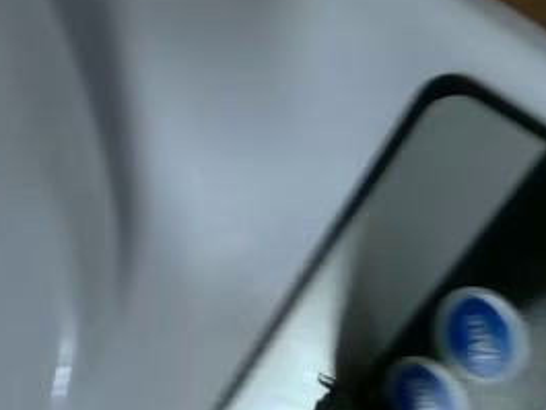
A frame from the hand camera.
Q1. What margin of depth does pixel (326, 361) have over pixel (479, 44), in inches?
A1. Around 1 inch

